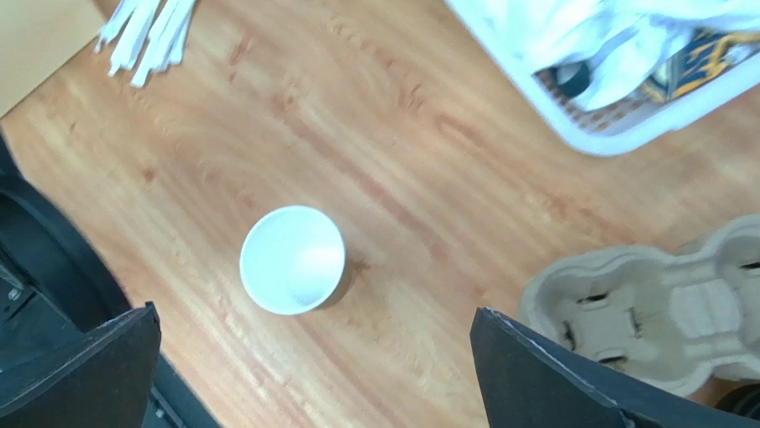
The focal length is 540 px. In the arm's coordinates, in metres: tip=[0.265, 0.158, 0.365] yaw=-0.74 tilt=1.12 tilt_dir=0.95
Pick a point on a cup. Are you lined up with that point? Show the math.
Cup: at (294, 245)
Going straight down, the gripper lands at: (415, 361)
Error right in the image ~ -0.104 m
Error up in the image ~ 0.105 m
Image right, in the arm's axes = (cos(yaw), sin(yaw)) = (cos(-0.74), sin(-0.74)) = (0.738, -0.674)
Image up, in the arm's axes = (-sin(yaw), cos(yaw)) = (0.674, 0.738)
Move = error right * image right + error up * image up = -0.104 * (0.738, -0.674) + 0.105 * (0.674, 0.738) = (-0.006, 0.148) m
New position = tip + move = (0.265, 0.158) + (-0.006, 0.148) = (0.259, 0.306) m
Length of the move = sqrt((-0.006)**2 + 0.148**2) = 0.148 m
Lined up (within 0.02 m)? 0.148 >= 0.02, so no
